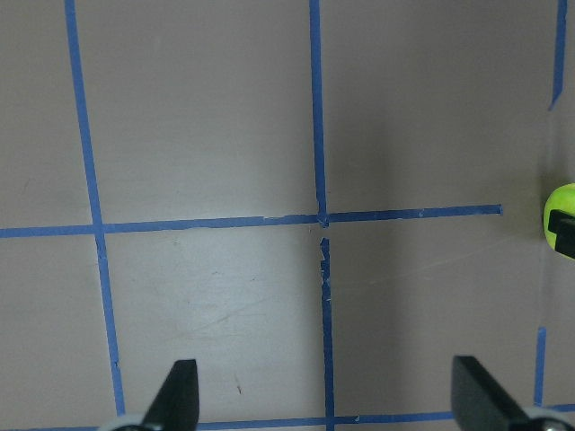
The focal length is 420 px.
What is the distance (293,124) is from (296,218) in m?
0.099

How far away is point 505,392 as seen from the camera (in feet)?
0.389

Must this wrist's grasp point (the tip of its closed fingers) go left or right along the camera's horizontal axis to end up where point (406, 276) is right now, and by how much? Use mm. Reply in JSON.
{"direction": "right", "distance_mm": 116}

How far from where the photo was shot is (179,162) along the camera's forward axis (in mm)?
436

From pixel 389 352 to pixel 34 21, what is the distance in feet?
1.674

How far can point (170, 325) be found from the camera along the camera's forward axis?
1.533ft

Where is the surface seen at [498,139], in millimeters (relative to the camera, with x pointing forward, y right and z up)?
(432, 216, 81)

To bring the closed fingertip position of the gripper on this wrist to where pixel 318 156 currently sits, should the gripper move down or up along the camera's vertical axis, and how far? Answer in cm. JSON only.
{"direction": "up", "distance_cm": 12.1}

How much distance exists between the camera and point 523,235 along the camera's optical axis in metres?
0.449

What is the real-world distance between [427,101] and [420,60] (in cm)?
4.0

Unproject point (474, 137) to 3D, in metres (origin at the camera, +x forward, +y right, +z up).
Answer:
(0.431, 0.191, 0.082)

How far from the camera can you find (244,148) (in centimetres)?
43.4

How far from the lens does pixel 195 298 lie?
462 millimetres

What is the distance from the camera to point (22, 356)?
0.473 m

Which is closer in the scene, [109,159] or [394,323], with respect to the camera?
[109,159]

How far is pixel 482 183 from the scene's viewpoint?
0.439m

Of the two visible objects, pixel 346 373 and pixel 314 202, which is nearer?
pixel 314 202

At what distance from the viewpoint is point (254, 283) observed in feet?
1.505

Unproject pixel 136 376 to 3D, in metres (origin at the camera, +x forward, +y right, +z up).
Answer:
(0.478, -0.177, -0.183)

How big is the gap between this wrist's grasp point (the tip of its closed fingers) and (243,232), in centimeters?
29.8

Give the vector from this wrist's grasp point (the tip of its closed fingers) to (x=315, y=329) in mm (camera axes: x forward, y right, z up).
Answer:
(308, 17, -68)

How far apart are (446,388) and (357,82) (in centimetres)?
35.8

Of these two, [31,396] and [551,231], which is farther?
[31,396]

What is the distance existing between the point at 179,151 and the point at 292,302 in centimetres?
20.3

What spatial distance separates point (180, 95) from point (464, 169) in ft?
0.996
